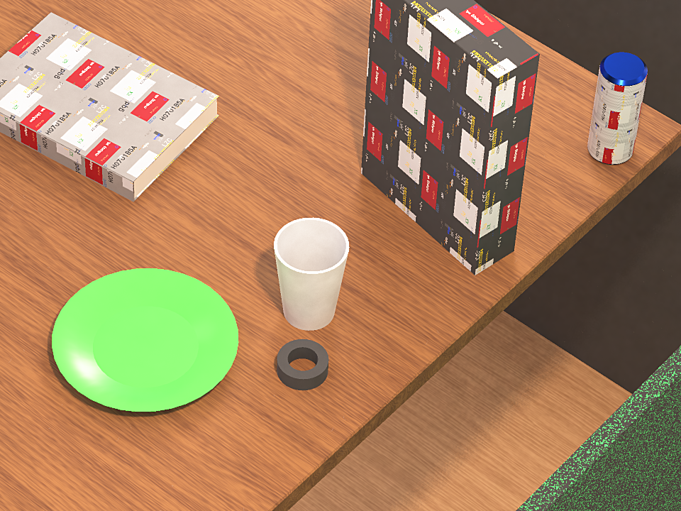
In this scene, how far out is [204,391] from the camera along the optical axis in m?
2.562

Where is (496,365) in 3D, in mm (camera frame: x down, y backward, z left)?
(166, -3714, -235)

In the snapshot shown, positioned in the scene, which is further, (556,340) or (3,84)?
(556,340)

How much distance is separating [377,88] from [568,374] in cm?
113.0

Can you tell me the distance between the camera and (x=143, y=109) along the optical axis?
2.811 meters

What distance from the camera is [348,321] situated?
8.711ft

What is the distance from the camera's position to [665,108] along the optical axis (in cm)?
326.8

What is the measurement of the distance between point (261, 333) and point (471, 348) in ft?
3.719

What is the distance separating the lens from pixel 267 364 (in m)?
2.612

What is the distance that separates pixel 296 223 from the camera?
2.606m

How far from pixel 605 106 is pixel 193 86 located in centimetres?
47.2

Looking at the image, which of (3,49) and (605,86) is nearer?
(605,86)

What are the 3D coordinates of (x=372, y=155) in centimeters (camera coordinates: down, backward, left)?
(-11.1, -276.0, -3.5)

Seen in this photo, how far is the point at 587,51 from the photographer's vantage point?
3.308 m

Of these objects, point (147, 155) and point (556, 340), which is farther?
point (556, 340)

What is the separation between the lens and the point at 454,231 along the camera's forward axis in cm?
269.4

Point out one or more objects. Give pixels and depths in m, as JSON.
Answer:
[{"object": "can", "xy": [617, 108], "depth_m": 2.750}, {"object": "cup", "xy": [310, 270], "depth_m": 2.656}]

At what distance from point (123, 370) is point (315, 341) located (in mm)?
204
